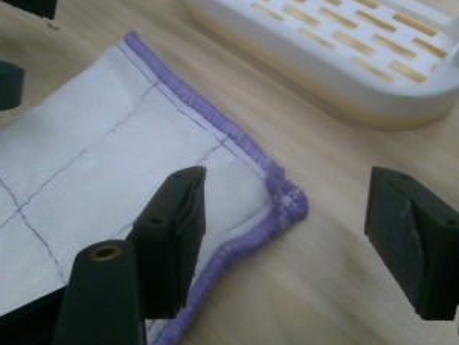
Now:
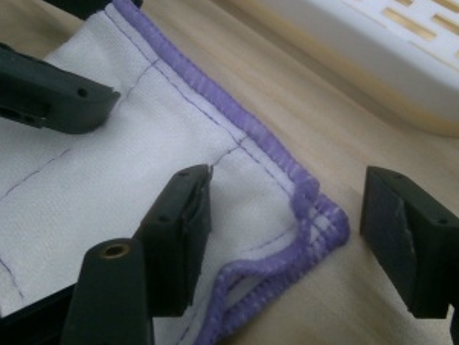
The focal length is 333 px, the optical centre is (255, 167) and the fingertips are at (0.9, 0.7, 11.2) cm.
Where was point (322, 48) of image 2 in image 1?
[286, 66]
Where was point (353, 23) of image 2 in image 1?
[304, 46]
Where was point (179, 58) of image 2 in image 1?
[174, 80]
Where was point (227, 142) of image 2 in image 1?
[213, 142]
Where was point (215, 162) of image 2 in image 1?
[203, 157]
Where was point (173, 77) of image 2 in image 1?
[170, 94]
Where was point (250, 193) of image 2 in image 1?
[232, 178]
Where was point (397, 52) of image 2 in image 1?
[340, 69]
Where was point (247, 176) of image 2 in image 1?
[229, 166]
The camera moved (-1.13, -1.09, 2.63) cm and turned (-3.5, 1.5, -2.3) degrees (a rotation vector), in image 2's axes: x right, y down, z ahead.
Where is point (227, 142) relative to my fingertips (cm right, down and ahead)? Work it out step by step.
Same point in image 1: (213, 142)
Lens distortion: small
Corrected for the turn = (213, 142) rotated by (3.5, -1.5, 2.3) degrees = (205, 119)
Shift in y = 119 - 142 = -23 px
Pixels from centre = 119 - 167 = -48 px
Depth = (focal length * move down - pixels from centre * move ahead) / shift = (333 * (-1.09) - (-48) * 2.63) / (-23) = (-362.97 - (-126.24)) / (-23) = -236.73 / (-23) = 10.3 cm
Right of the camera = (x - centre x) * depth / focal length = (227 - 255) * 10.3 / 333 = -0.9 cm
Down from the camera = (y - centre y) * depth / focal length = (142 - 167) * 10.3 / 333 = -0.8 cm
Offset = (right, down, depth) - fingertips = (-0.9, -0.8, 10.3) - (0.9, 0.7, 11.2) = (-1.8, -1.5, -0.9) cm
Would the fingertips close on that exact spot? maybe
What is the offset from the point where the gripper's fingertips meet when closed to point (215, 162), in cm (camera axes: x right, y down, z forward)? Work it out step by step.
Same point in image 1: (203, 157)
Lens distortion: small
Corrected for the turn = (203, 157) rotated by (3.5, -1.5, 2.3) degrees = (195, 134)
Shift in y = 134 - 162 = -28 px
Pixels from centre = 134 - 167 = -33 px
Depth = (focal length * move down - pixels from centre * move ahead) / shift = (333 * (-1.09) - (-33) * 2.63) / (-28) = (-362.97 - (-86.79)) / (-28) = -276.18 / (-28) = 9.9 cm
Right of the camera = (x - centre x) * depth / focal length = (215 - 255) * 9.9 / 333 = -1.2 cm
Down from the camera = (y - centre y) * depth / focal length = (162 - 167) * 9.9 / 333 = -0.1 cm
Offset = (right, down, depth) - fingertips = (-1.2, -0.1, 9.9) - (0.9, 0.7, 11.2) = (-2.1, -0.8, -1.3) cm
Would the fingertips close on that exact spot? maybe
